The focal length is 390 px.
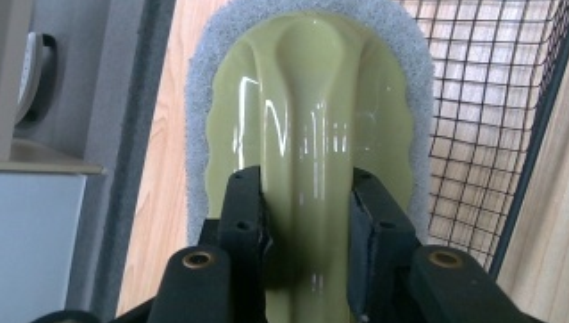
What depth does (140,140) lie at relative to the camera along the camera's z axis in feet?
4.097

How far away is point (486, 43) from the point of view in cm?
25.6

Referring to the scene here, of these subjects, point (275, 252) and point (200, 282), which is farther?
point (275, 252)

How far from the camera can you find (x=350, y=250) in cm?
8.8

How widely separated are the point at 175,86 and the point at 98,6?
1258 millimetres

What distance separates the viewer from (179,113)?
0.390m

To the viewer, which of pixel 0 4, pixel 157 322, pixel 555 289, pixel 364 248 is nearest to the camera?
pixel 157 322

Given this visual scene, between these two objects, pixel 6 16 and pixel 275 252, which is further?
pixel 6 16

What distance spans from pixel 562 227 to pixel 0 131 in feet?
4.203

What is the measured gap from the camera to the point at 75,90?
1.446 meters

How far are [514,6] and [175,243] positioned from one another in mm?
340

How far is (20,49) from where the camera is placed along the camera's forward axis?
3.487ft

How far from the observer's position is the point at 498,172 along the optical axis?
251 millimetres

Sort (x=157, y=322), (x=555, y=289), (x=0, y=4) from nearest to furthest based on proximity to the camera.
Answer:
(x=157, y=322), (x=555, y=289), (x=0, y=4)

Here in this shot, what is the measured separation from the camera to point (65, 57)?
1500 millimetres

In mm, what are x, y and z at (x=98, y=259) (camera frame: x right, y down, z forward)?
(-661, 350, 1324)

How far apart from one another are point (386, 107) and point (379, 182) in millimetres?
21

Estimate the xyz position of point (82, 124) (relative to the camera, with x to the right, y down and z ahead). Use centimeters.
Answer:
(-75.8, -14.1, 141.2)

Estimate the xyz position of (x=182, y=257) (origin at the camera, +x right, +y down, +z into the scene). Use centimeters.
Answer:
(-1.9, 1.8, 7.0)

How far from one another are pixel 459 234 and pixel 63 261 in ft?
4.469

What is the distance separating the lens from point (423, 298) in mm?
67

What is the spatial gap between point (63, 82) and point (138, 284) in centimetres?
137.4

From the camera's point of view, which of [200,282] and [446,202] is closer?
[200,282]
